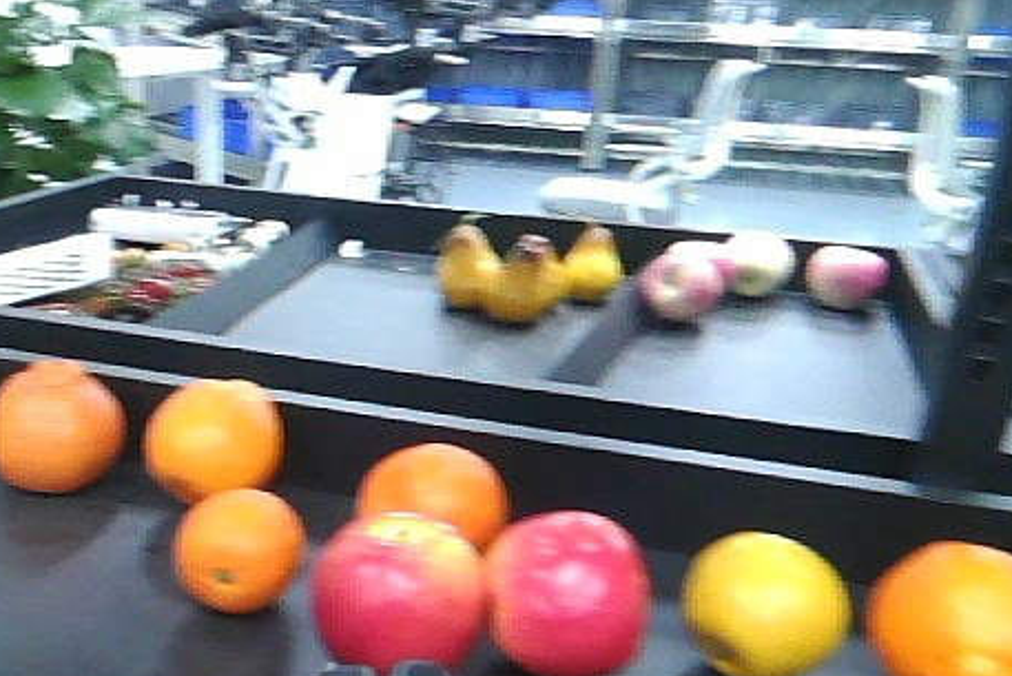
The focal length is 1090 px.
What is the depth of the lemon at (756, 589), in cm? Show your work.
Physical span ≈ 8.3 cm
Endpoints: (726, 537), (804, 673)
Apparent span = √((804 − 726)² + (673 − 537)²) = 157 px
Distance = focal length × physical span / apparent span = 1090 × 8.3 / 157 = 57.6 cm
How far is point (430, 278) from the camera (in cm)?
145.2
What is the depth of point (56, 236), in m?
1.527
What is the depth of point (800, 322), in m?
1.323
